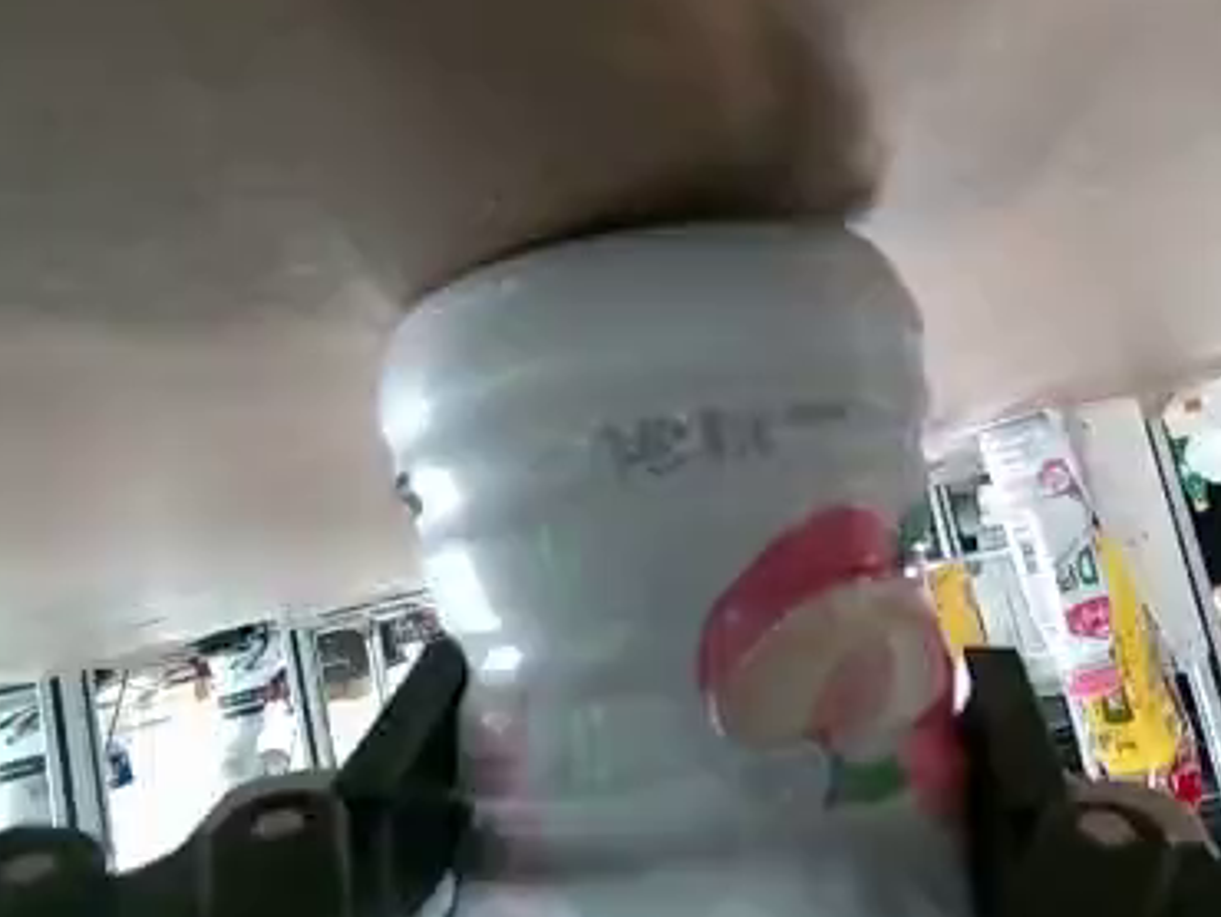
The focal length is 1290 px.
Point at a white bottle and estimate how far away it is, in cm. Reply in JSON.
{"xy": [648, 433], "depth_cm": 11.3}
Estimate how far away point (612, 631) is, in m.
0.11
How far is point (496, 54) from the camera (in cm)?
8.3
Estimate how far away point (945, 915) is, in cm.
11.5
